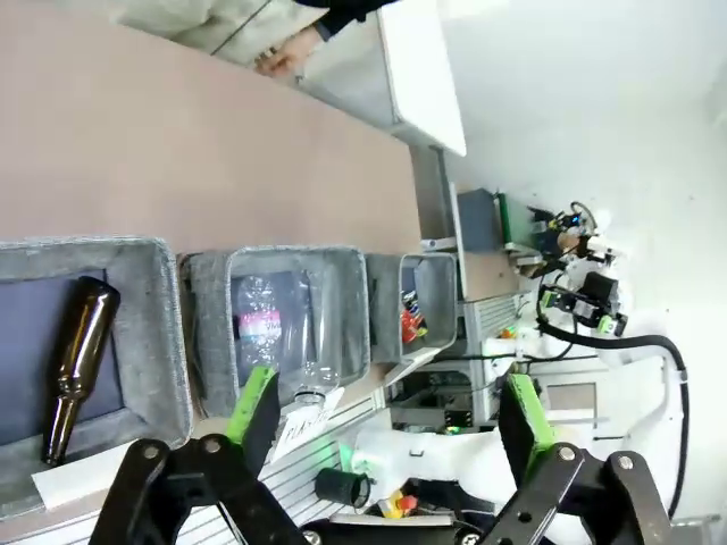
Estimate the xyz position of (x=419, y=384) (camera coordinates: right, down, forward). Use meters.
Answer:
(0.334, 0.626, 2.370)

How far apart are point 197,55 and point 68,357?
0.461m

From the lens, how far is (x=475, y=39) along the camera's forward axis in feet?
6.718

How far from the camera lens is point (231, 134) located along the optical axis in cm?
58.0

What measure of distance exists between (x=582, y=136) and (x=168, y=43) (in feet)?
10.711

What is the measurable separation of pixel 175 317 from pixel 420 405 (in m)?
2.032

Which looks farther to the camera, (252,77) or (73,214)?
(252,77)

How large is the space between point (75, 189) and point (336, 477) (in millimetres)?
766

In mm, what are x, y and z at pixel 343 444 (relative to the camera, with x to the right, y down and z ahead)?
(-48, 402, 943)

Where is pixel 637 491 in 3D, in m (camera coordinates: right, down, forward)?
(0.066, 0.051, 0.074)

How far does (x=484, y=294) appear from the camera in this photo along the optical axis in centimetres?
218.7

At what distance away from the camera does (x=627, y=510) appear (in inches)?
2.82

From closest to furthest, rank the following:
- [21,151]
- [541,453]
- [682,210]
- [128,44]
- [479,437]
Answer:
[541,453], [21,151], [128,44], [479,437], [682,210]

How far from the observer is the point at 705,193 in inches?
92.85

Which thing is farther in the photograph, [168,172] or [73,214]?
[168,172]

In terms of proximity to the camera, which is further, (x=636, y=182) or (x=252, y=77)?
(x=636, y=182)

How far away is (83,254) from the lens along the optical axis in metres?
0.346

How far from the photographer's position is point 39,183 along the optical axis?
337 millimetres

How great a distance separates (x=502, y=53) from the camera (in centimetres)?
215.4

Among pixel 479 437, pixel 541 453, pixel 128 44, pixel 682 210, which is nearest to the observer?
pixel 541 453

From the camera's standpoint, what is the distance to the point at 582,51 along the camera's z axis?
1.989 metres

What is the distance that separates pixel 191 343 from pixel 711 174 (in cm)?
357.2

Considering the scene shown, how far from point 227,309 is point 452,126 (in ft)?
4.549
